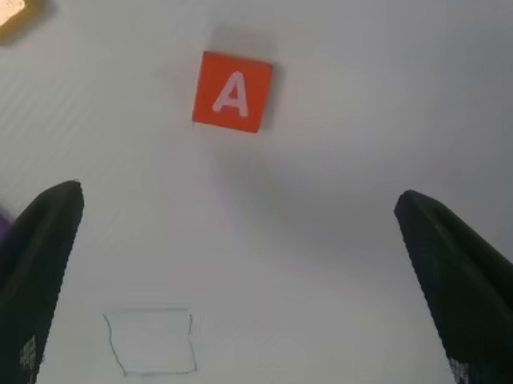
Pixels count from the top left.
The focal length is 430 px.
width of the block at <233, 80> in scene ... 0.03 m.
